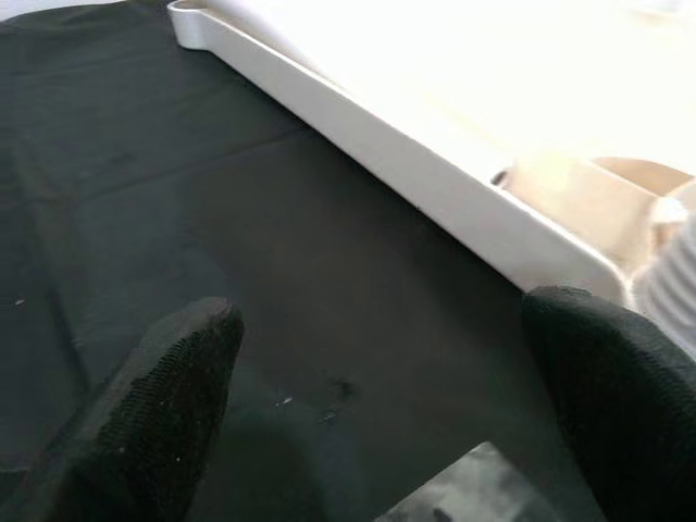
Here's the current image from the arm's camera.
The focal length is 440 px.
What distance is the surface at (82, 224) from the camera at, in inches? Estimated at 9.2 inches.
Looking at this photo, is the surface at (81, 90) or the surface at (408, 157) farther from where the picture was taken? That's the surface at (81, 90).
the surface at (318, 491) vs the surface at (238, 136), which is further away The surface at (238, 136) is further.
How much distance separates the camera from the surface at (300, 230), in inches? That's 9.1 inches.
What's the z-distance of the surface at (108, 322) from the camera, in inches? It's roughly 7.4 inches from the lens.
